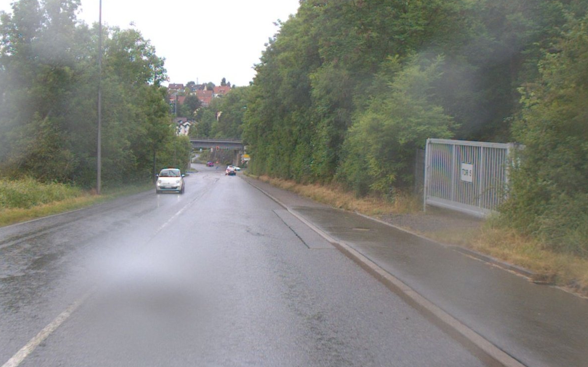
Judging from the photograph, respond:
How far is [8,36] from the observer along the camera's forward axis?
38023 mm

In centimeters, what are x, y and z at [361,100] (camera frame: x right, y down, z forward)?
(269, -318, 3264)

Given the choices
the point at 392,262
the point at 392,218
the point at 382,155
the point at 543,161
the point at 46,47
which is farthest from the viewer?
the point at 46,47

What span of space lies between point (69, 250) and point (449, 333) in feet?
29.0

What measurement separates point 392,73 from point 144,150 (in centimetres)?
3798

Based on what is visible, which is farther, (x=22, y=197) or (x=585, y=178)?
(x=22, y=197)

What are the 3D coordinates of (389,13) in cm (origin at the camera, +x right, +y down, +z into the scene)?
(396, -676, 3382)

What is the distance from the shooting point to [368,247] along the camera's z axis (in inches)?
577

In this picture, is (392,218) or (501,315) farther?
(392,218)

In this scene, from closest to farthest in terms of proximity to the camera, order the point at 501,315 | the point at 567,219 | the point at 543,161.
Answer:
the point at 501,315 → the point at 567,219 → the point at 543,161

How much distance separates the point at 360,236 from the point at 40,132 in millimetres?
23962

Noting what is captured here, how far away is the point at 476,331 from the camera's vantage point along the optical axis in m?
7.30

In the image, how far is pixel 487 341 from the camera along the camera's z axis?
693 centimetres

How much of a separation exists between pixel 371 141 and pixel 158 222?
991 centimetres

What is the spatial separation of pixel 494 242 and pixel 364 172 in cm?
1676

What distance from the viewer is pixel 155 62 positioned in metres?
49.4

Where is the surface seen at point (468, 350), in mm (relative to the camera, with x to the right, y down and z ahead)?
(1484, 1355, 7002)

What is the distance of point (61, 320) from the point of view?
7826mm

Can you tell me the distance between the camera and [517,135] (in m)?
17.3

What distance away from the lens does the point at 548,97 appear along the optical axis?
1651cm

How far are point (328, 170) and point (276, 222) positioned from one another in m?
20.4

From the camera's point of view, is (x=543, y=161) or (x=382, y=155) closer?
(x=543, y=161)

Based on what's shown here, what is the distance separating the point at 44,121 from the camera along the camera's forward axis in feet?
123
